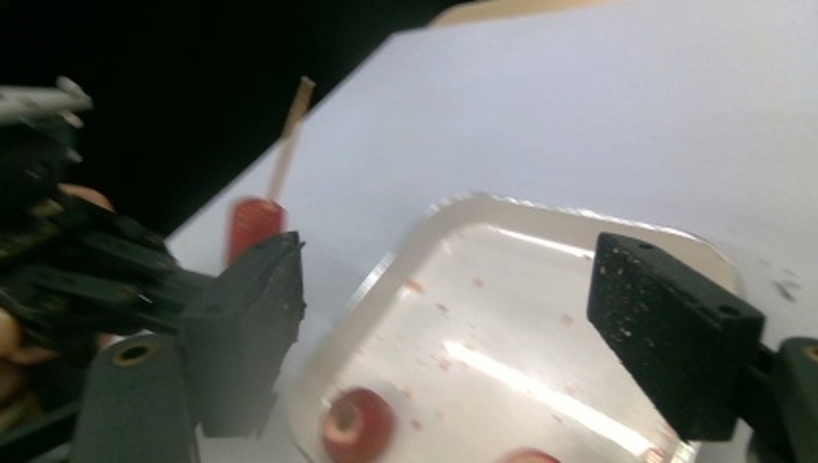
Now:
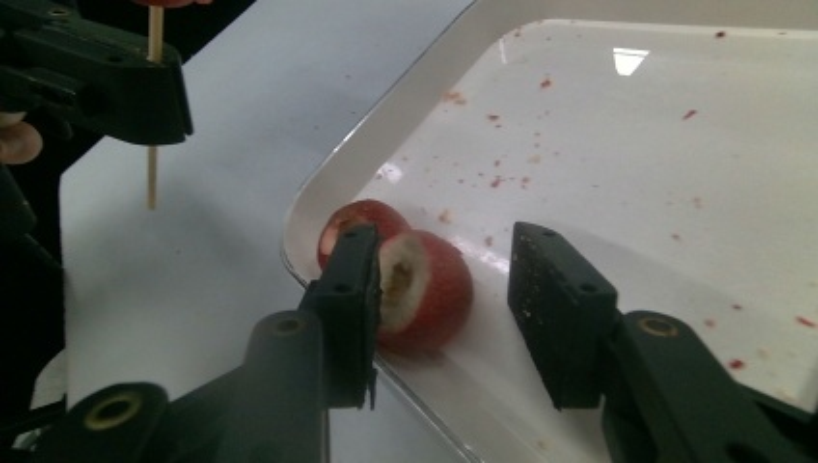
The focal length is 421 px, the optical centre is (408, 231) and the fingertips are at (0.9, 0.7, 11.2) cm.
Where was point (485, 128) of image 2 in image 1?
[435, 315]
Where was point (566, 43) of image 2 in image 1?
[491, 246]
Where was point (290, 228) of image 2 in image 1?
[294, 407]
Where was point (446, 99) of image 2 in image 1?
[411, 287]
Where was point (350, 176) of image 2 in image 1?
[341, 355]
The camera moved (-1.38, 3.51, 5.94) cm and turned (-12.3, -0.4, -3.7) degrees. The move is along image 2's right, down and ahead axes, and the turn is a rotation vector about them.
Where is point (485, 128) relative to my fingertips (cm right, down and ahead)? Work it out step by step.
Match in image 1: (435, 315)
Lens distortion: small
Without the rotation = (435, 315) rotated by (12.3, 0.4, 3.7) degrees = (435, 225)
Disparity in y = 225 - 128 = 97 px
Pixels from centre = 225 - 231 = -6 px
Depth = (focal length × move down - pixels from centre × move ahead) / disparity = (421 × 3.51 - (-6) × 5.94) / 97 = (1477.71 - (-35.64)) / 97 = 1513.35 / 97 = 15.6 cm
Right of the camera = (x - centre x) × depth / focal length = (485 - 408) × 15.6 / 421 = 2.9 cm
Down from the camera = (y - centre y) × depth / focal length = (128 - 231) × 15.6 / 421 = -3.8 cm
Offset = (right, down, depth) - fingertips = (2.9, -3.8, 15.6) - (0.9, 0.7, 11.2) = (2.0, -4.5, 4.4) cm
Would the fingertips close on that exact spot? no
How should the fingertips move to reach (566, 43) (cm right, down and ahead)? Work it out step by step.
Match in image 1: (491, 246)
Lens distortion: small
Without the rotation = (491, 246) rotated by (12.3, 0.4, 3.7) degrees = (497, 160)
Disparity in y = 160 - 43 = 117 px
Pixels from centre = 160 - 231 = -71 px
Depth = (focal length × move down - pixels from centre × move ahead) / disparity = (421 × 3.51 - (-71) × 5.94) / 117 = (1477.71 - (-421.74)) / 117 = 1899.45 / 117 = 16.2 cm
Right of the camera = (x - centre x) × depth / focal length = (566 - 408) × 16.2 / 421 = 6.1 cm
Down from the camera = (y - centre y) × depth / focal length = (43 - 231) × 16.2 / 421 = -7.2 cm
Offset = (right, down, depth) - fingertips = (6.1, -7.2, 16.2) - (0.9, 0.7, 11.2) = (5.2, -7.9, 5.0) cm
Would the fingertips close on that exact spot? no
